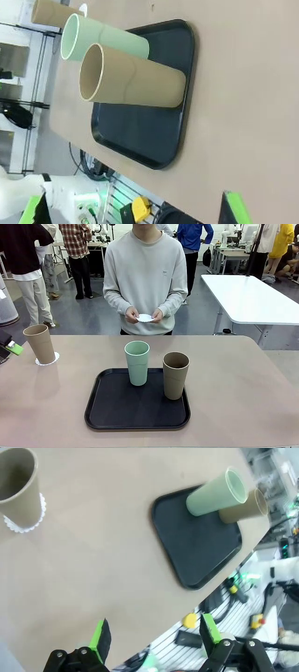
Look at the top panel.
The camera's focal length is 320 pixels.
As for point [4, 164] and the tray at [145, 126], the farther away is point [4, 164].
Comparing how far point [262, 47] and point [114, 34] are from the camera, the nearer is point [262, 47].
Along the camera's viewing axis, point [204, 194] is 17.8 inches out.
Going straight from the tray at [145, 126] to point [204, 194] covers 7.8 inches.
